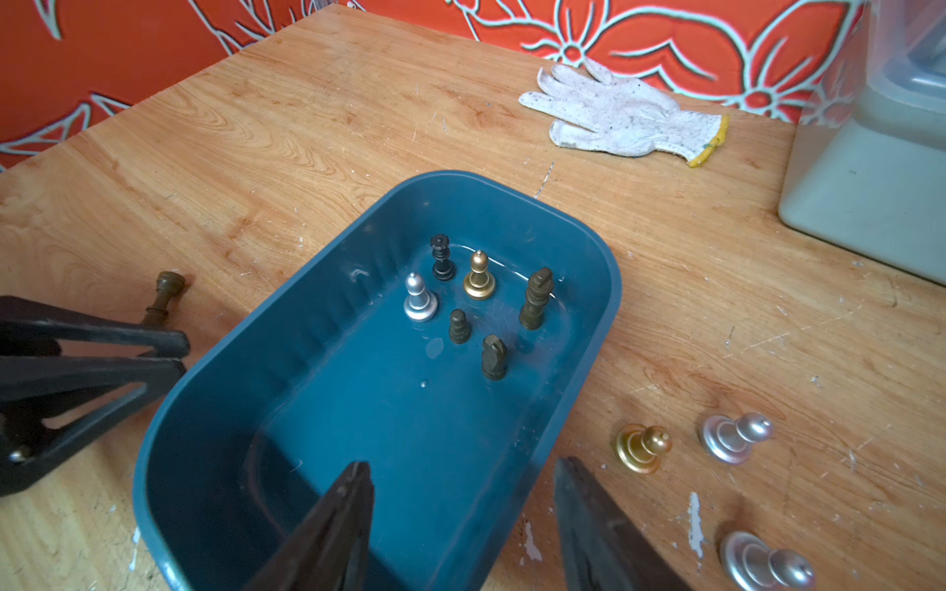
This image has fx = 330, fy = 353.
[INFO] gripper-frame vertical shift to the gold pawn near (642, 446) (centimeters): down: 6.7
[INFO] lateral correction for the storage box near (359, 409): left
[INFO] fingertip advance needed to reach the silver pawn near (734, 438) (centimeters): 7.0
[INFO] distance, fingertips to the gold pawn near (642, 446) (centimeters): 13.6
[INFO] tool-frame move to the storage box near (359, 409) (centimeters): left: 7.0, down: 7.7 and forward: 10.0
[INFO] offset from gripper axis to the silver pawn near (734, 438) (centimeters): right: 15.2 and down: 6.6
